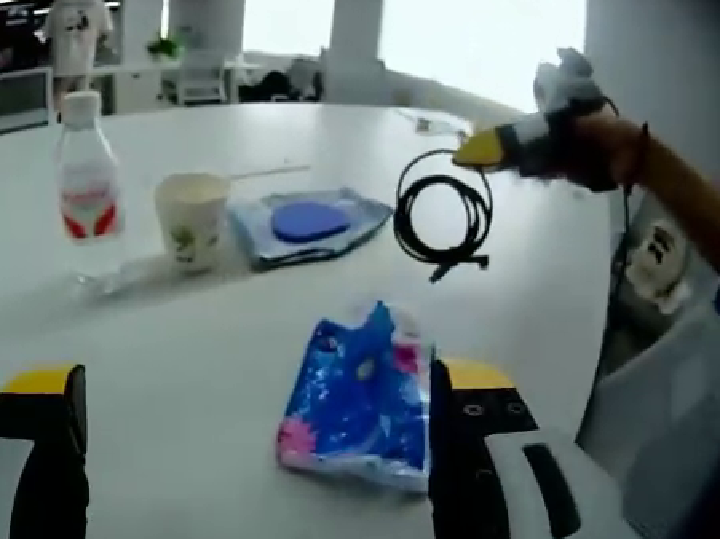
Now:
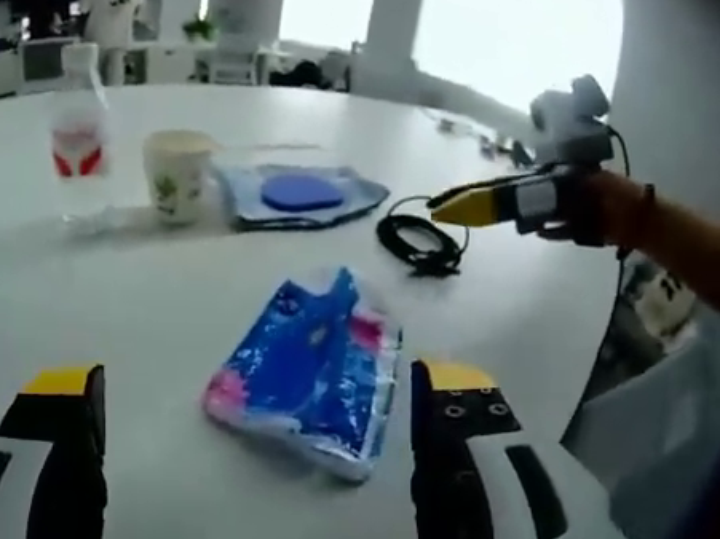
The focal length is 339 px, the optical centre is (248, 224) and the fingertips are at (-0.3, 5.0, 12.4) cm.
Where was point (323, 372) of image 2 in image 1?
[384, 406]
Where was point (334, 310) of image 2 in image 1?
[377, 343]
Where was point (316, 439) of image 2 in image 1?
[393, 467]
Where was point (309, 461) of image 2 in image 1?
[385, 487]
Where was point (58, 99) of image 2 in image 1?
[62, 158]
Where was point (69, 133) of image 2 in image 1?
[81, 194]
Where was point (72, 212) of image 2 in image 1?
[88, 273]
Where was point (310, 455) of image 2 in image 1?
[389, 482]
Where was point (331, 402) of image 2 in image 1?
[391, 430]
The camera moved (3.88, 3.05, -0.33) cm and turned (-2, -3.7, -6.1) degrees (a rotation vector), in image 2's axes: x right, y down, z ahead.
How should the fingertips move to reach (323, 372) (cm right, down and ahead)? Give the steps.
Same point in image 1: (384, 406)
Lens distortion: too large to triangulate
Depth ≈ 18.4 cm
Right of the camera ≈ 4.5 cm
Down from the camera ≈ 8.8 cm
From the fingertips = (right, down, depth) - fingertips = (4.5, 8.8, 18.4) - (-0.3, 5.0, 12.4) = (4.8, 3.8, 6.0) cm
Between the fingers? no
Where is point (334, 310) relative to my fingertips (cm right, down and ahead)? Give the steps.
Same point in image 1: (377, 343)
Lens distortion: too large to triangulate
Depth ≈ 22.3 cm
Right of the camera ≈ 5.9 cm
Down from the camera ≈ 5.9 cm
From the fingertips = (right, down, depth) - fingertips = (5.9, 5.9, 22.3) - (-0.3, 5.0, 12.4) = (6.2, 0.9, 9.9) cm
Between the fingers? no
